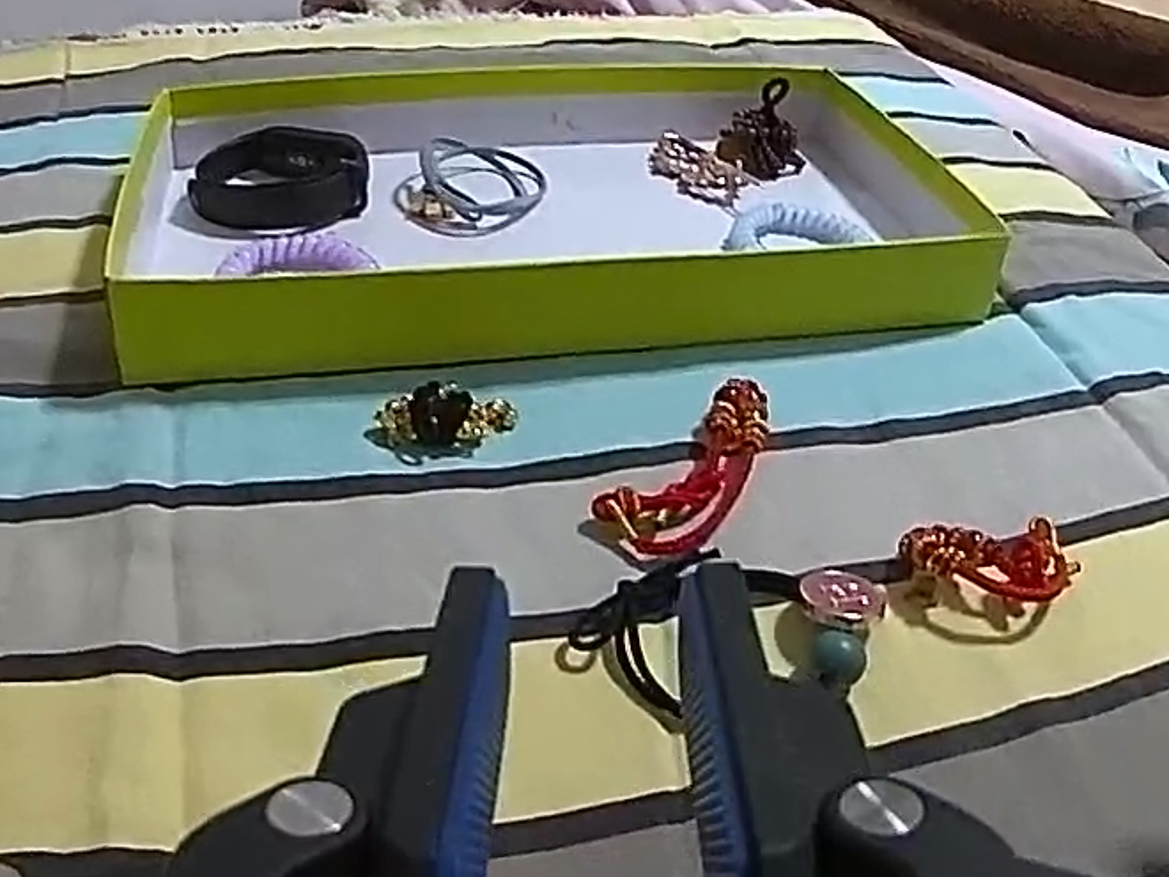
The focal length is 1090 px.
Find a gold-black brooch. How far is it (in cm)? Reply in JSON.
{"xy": [440, 417], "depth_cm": 28.2}
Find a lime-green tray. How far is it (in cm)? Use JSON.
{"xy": [551, 302], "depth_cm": 30.5}
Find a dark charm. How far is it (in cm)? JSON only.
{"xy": [757, 142], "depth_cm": 42.6}
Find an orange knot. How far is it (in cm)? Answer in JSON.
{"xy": [985, 560], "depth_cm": 24.5}
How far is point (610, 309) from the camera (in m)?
0.31
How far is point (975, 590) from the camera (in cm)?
25.0
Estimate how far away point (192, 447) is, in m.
0.27
